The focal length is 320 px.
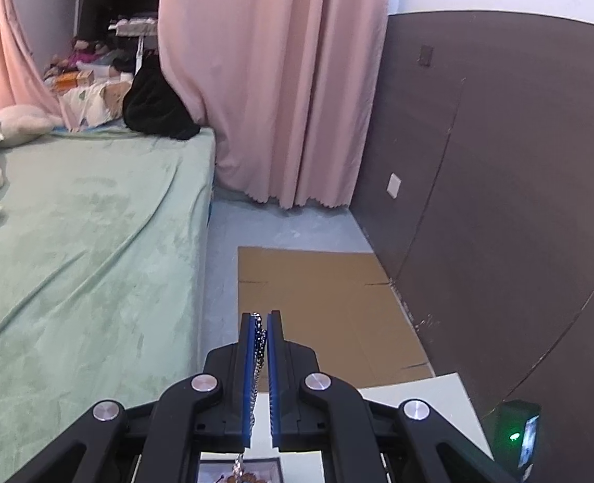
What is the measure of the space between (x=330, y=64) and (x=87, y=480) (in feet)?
5.386

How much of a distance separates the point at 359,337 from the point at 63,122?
5.815ft

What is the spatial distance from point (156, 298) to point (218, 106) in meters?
1.173

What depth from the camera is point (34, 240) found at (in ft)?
1.948

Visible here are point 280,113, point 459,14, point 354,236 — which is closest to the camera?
point 459,14

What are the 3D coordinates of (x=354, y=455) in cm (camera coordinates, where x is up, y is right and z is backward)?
(-4.5, 1.4, -5.7)

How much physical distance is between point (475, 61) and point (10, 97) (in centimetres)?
227.0

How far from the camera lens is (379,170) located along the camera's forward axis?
1601 mm

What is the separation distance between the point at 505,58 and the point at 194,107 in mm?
1286

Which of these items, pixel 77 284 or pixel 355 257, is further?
pixel 355 257

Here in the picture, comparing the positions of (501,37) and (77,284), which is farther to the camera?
(501,37)

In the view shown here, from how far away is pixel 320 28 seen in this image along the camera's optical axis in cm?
129.8

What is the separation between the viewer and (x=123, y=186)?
2.887 ft

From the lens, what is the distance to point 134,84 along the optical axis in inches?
52.57

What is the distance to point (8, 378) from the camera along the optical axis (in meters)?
0.312

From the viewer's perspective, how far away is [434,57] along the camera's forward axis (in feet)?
3.510

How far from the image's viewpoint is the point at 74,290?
1.647 ft

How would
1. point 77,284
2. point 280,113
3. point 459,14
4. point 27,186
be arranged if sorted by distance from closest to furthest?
point 77,284 < point 27,186 < point 459,14 < point 280,113

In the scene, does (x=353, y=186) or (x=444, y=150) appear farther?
(x=353, y=186)

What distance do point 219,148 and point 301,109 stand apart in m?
0.474

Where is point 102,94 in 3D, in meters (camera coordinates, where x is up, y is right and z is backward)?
(0.796, -1.019, -1.347)

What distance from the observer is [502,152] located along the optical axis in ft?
2.618

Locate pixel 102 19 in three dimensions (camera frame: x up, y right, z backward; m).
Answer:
(1.400, -1.165, -1.356)
